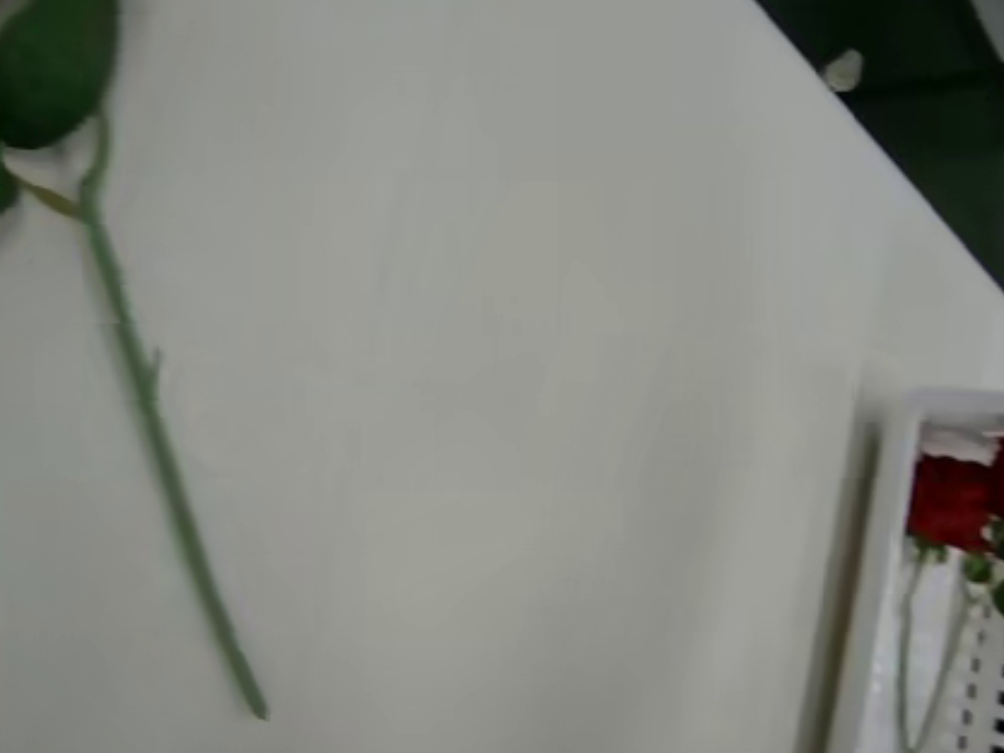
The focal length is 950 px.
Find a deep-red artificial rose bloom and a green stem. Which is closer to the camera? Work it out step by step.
Deep-red artificial rose bloom: at (947, 503), depth ≈ 72.4 cm
Green stem: at (141, 372), depth ≈ 32.4 cm
Comparison: 32.4 < 72.4
Closer to the camera: green stem
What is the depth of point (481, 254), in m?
0.430
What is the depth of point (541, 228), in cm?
45.7
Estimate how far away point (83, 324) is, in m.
0.308
